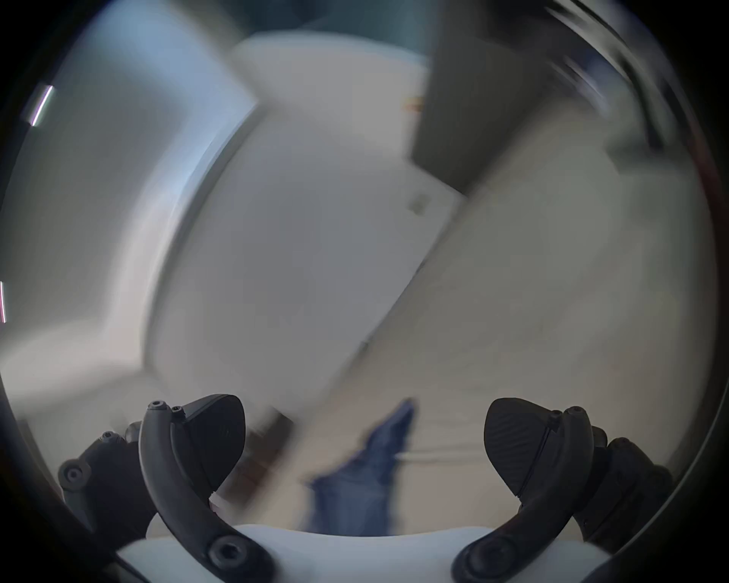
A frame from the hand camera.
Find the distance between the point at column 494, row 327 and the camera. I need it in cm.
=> The depth of the point at column 494, row 327 is 35.9 centimetres.
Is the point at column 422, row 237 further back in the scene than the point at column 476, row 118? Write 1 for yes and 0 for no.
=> 1
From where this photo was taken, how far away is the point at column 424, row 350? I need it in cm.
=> From where the picture was taken, the point at column 424, row 350 is about 58.0 centimetres away.
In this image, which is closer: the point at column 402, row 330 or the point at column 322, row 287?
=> In this photo, of the point at column 402, row 330 and the point at column 322, row 287, the one closer to the camera is the point at column 402, row 330.
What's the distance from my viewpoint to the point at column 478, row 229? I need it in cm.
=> The z-distance from the camera to the point at column 478, row 229 is 76.1 centimetres.
